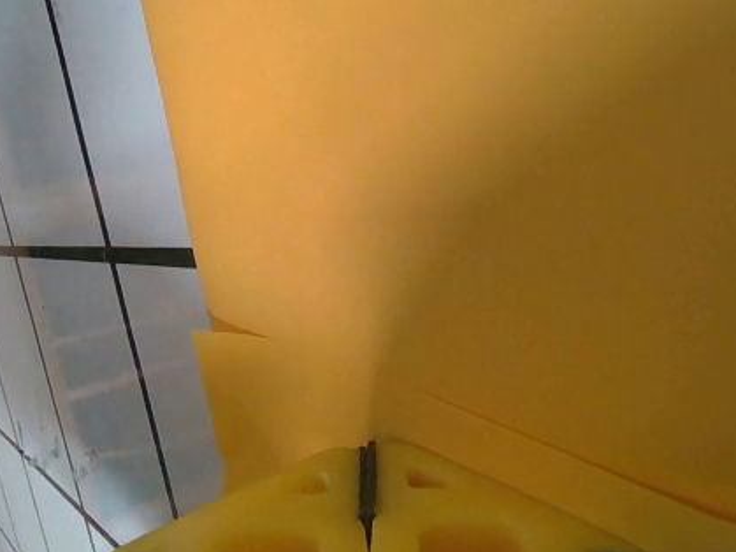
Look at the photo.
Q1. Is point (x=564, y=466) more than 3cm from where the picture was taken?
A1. Yep.

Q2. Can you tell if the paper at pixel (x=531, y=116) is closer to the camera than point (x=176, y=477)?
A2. Yep.

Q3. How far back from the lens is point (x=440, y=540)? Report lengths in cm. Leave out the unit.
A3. 7.3

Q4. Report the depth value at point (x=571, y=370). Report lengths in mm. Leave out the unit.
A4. 68

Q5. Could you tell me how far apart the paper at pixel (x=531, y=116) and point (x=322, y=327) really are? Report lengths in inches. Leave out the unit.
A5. 1.9

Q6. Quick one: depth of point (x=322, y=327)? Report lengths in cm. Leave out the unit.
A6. 10.0

